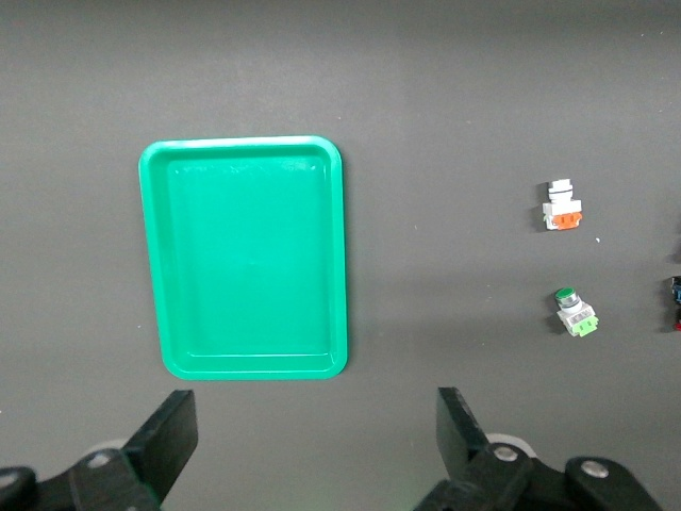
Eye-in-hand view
Based on this photo, what's the distance between the pale green button seen at column 576, row 313 and the spot at pixel column 62, row 209? In meters, please. Reply in plain English. Answer: Taking depth into account, the pale green button seen at column 576, row 313 and the spot at pixel column 62, row 209 are 0.723 m apart.
distance the orange-capped white button seen at column 563, row 207 and the spot at pixel column 500, row 473
In meters, please. Reply in plain English. Answer: The estimated distance from the spot at pixel column 500, row 473 to the orange-capped white button seen at column 563, row 207 is 0.504 m.
Distance of the green tray seen at column 337, row 256 from the lens? In meters, please. Reply in plain English. Answer: Looking through the camera, the green tray seen at column 337, row 256 is about 0.542 m away.
